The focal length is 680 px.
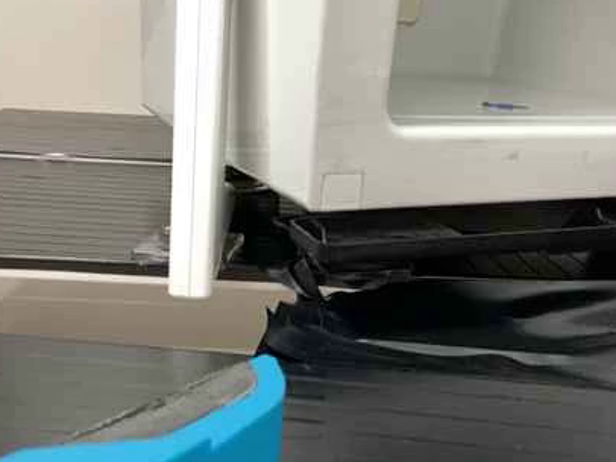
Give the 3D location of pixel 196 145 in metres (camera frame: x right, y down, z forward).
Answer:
(-0.045, -0.034, 0.276)

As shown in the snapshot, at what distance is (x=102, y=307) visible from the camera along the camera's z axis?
33.6 centimetres

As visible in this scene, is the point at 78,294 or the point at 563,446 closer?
the point at 563,446

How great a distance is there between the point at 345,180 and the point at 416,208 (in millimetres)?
64

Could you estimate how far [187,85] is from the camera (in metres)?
0.276

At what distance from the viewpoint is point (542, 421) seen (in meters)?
0.238

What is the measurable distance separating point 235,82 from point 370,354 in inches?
5.32

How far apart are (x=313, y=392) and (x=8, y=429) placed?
0.337ft

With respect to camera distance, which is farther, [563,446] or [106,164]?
[106,164]

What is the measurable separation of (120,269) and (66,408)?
0.126 m

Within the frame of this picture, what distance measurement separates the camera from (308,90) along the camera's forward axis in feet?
0.862

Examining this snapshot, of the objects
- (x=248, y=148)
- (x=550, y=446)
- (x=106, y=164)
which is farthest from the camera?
(x=106, y=164)

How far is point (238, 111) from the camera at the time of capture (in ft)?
1.026

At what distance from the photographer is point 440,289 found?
340 mm

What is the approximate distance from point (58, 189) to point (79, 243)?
12.4 cm

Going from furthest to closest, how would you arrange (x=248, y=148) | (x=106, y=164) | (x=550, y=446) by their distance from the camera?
(x=106, y=164)
(x=248, y=148)
(x=550, y=446)

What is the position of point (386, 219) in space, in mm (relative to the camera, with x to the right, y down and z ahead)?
(35, -5, 309)

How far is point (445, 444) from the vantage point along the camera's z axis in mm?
219

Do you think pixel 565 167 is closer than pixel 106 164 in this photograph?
Yes

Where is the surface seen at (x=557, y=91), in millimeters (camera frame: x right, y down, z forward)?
(188, -104, 541)

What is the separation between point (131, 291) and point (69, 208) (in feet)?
0.392

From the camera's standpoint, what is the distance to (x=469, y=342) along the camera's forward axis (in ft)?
1.024

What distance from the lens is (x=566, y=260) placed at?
401 millimetres
